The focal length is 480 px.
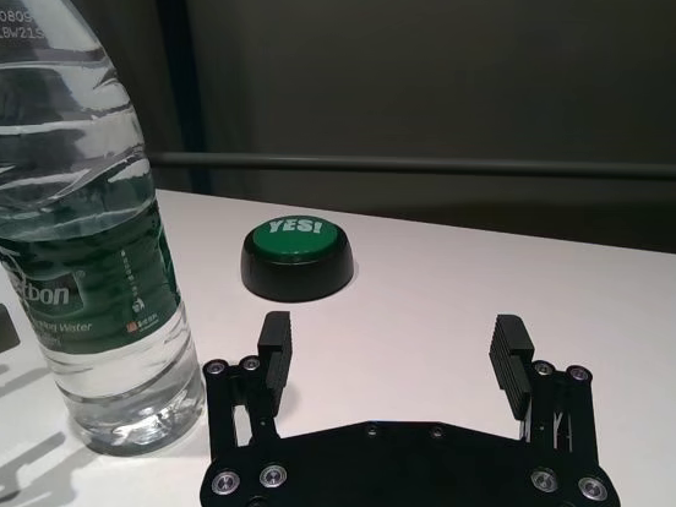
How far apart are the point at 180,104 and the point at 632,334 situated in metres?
0.905

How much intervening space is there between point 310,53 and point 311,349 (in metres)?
0.689

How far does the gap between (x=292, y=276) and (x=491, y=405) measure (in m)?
0.162

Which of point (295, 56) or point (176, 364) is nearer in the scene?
point (176, 364)

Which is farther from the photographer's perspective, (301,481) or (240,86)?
(240,86)

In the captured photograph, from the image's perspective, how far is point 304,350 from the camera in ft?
1.021

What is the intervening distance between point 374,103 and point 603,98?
39.2cm

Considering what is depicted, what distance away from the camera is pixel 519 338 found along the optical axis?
0.157 m

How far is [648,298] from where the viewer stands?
1.136 ft

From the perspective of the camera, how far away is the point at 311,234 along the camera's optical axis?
1.217ft

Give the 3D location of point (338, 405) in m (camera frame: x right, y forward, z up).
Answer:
(0.000, 0.269, -0.086)

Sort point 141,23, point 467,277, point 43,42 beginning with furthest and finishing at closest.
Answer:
point 141,23
point 467,277
point 43,42

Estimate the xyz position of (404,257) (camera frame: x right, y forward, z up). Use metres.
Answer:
(0.057, 0.409, -0.004)

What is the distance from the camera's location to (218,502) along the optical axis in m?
0.099

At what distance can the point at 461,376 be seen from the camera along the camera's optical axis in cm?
28.5

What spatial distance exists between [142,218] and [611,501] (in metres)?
0.190

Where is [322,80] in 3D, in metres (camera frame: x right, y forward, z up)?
(-0.027, 0.882, 0.313)

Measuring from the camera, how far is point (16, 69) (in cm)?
16.3

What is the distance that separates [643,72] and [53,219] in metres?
0.884

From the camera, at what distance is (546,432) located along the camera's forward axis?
124mm

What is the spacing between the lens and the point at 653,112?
791 mm

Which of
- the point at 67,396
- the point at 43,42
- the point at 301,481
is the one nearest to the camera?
the point at 301,481

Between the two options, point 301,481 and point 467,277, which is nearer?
point 301,481
